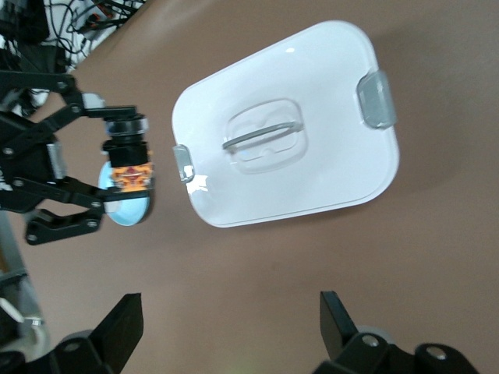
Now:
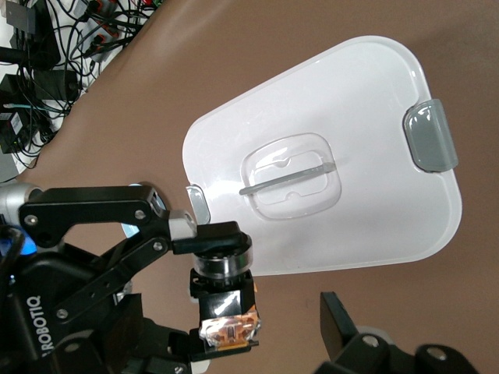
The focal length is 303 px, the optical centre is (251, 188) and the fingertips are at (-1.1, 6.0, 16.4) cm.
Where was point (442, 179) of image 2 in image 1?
[384, 134]
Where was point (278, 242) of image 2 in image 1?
[252, 194]
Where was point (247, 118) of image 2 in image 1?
[233, 86]
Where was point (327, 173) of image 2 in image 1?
[297, 132]
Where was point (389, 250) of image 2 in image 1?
[341, 195]
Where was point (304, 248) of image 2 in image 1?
[273, 198]
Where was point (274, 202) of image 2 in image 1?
[251, 159]
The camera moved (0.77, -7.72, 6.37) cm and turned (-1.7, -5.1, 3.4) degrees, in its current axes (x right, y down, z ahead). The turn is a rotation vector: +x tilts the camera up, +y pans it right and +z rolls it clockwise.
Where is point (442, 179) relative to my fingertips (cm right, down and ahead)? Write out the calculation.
In image 1: (384, 134)
Lens distortion: small
With the camera's turn undone = (384, 134) rotated by (1.7, 5.1, -3.4) degrees = (415, 113)
Disparity in y = 113 - 179 = -66 px
Pixels from centre = 113 - 188 = -75 px
Depth = (focal length * move down - pixels from centre * move ahead) / disparity = (303 * (-7.72) - (-75) * 6.37) / (-66) = (-2339.16 - (-477.75)) / (-66) = -1861.41 / (-66) = 28.2 cm
Right of the camera: about 18.0 cm
Down from the camera: about -0.8 cm
From the fingertips = (right, down, depth) - fingertips = (18.0, -0.8, 28.2) - (-1.1, 6.0, 16.4) = (19.1, -6.8, 11.8) cm
Would closing now pinch that exact spot? no
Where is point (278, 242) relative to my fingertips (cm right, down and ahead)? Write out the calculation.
In image 1: (252, 194)
Lens distortion: small
With the camera's turn undone = (252, 194) rotated by (1.7, 5.1, -3.4) degrees = (279, 184)
Disparity in y = 184 - 242 = -58 px
Pixels from centre = 184 - 188 = -4 px
Depth = (focal length * move down - pixels from centre * move ahead) / disparity = (303 * (-7.72) - (-4) * 6.37) / (-58) = (-2339.16 - (-25.48)) / (-58) = -2313.68 / (-58) = 39.9 cm
Right of the camera = (x - centre x) * depth / focal length = (278 - 251) * 39.9 / 303 = 3.6 cm
Down from the camera = (y - centre y) * depth / focal length = (242 - 188) * 39.9 / 303 = 7.1 cm
From the fingertips = (right, down, depth) - fingertips = (3.6, 7.1, 39.9) - (-1.1, 6.0, 16.4) = (4.7, 1.1, 23.5) cm
Would closing now pinch that exact spot? no
